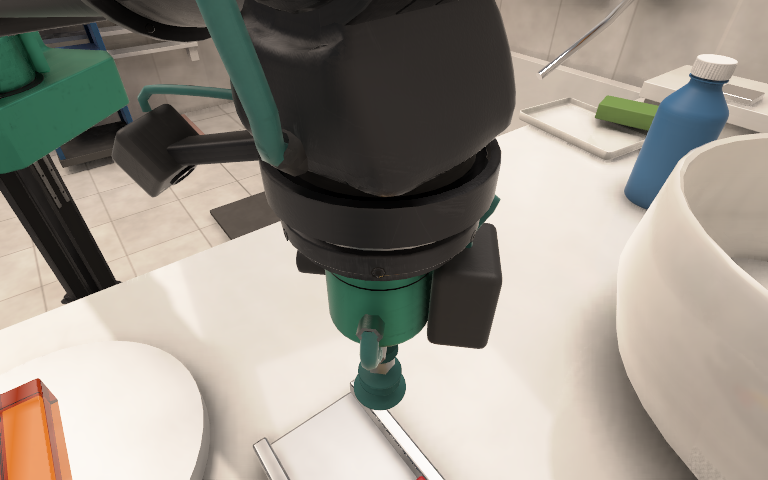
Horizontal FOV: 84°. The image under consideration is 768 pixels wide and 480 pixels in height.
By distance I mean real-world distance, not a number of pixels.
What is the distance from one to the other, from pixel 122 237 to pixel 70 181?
0.678m

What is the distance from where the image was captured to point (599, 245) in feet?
1.532

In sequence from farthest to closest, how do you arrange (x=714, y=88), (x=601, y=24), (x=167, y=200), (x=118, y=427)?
(x=167, y=200)
(x=601, y=24)
(x=714, y=88)
(x=118, y=427)

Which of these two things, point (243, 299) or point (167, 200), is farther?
point (167, 200)

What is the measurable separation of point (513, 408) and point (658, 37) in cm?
168.5

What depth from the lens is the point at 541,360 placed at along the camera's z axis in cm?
34.9

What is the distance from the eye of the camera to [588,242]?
1.545 ft

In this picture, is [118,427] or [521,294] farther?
[521,294]

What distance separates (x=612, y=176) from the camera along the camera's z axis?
0.584m

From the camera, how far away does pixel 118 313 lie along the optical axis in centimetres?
38.6

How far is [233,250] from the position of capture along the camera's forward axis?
0.456 metres

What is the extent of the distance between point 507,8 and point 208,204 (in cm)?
165.6

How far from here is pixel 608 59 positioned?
1655 mm

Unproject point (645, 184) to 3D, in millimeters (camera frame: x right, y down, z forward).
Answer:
(310, -66, 506)

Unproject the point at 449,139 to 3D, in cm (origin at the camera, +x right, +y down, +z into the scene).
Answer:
(1.5, -2.3, 9.8)

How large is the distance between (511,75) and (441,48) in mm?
29

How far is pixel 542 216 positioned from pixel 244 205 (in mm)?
1728

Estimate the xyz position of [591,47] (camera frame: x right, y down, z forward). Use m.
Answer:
(0.821, -0.762, 1.689)

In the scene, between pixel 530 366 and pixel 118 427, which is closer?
pixel 118 427

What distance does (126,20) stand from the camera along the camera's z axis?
144 millimetres

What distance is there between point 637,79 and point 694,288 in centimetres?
170.2

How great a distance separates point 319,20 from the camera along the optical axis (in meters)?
0.082

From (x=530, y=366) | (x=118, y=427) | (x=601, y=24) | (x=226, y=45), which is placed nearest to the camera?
(x=226, y=45)
